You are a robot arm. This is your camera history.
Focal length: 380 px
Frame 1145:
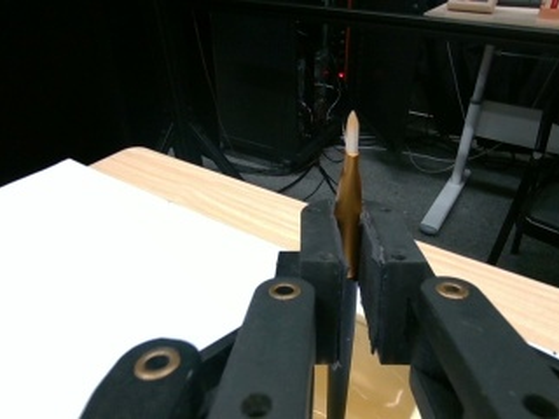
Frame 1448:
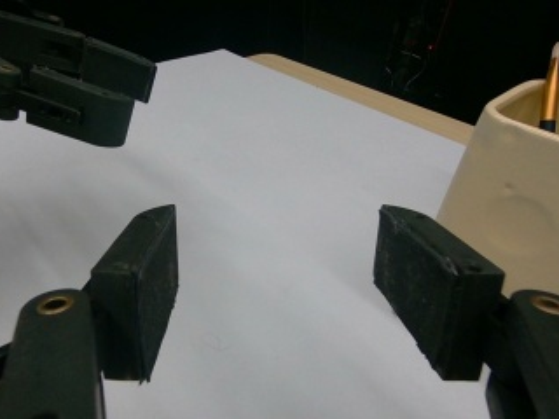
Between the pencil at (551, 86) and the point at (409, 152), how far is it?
16.1 cm

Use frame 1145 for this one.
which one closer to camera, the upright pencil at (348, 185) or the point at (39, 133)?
the upright pencil at (348, 185)

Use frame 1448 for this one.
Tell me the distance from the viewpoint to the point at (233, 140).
37.8 cm

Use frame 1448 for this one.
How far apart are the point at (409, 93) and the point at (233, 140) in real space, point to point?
182.2 cm

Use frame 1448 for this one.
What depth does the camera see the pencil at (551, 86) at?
22.3 cm

